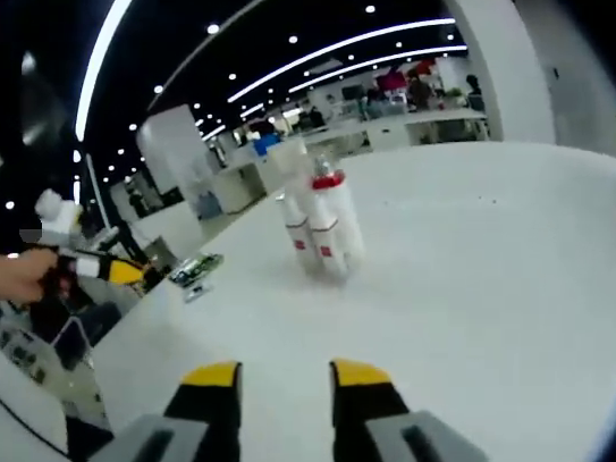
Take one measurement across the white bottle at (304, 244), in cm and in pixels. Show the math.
Physical span ~ 11.7 cm
Edge pixels: (286, 194), (315, 273)
Span in the image = sqrt((315 - 286)**2 + (273 - 194)**2) = 84 px
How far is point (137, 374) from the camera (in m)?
0.284
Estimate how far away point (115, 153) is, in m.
3.835
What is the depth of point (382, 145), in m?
1.935
